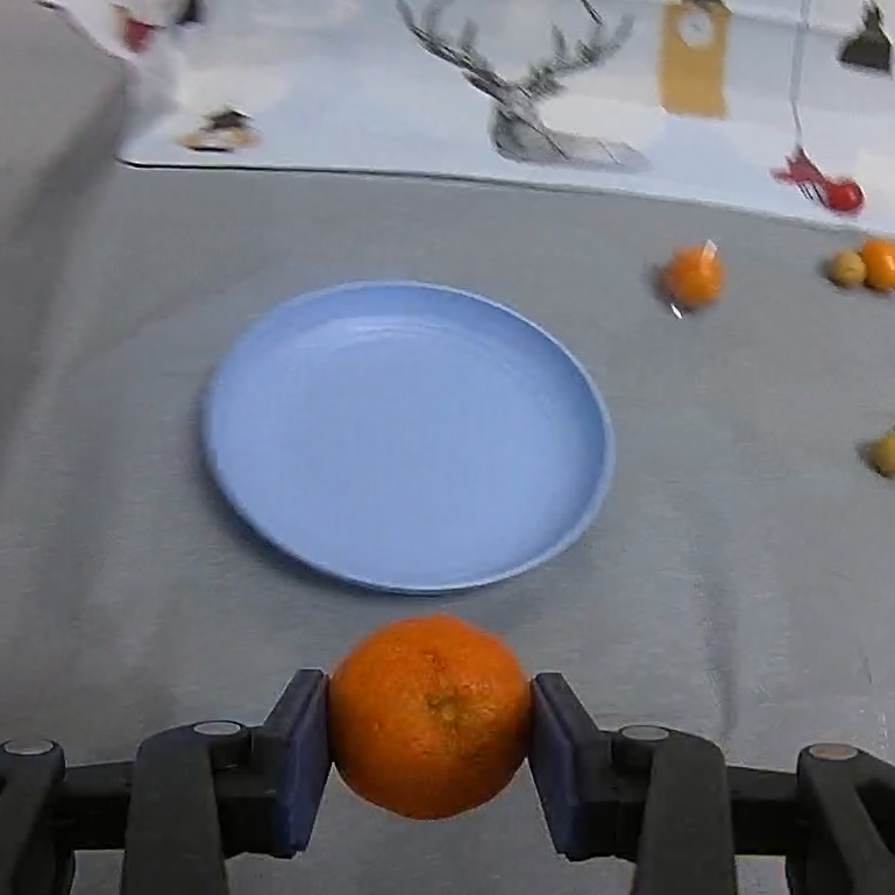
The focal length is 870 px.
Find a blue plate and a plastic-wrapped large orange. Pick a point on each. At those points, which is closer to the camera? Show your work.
Blue plate: at (411, 438), depth: about 42.4 cm
Plastic-wrapped large orange: at (431, 701), depth: about 12.7 cm
Compare the depths: 12.7 < 42.4
Closer to the camera: plastic-wrapped large orange
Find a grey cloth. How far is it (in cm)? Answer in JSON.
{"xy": [36, 559], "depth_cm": 36.1}
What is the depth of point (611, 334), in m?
0.498
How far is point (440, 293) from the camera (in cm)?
46.6
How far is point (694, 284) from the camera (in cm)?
50.7
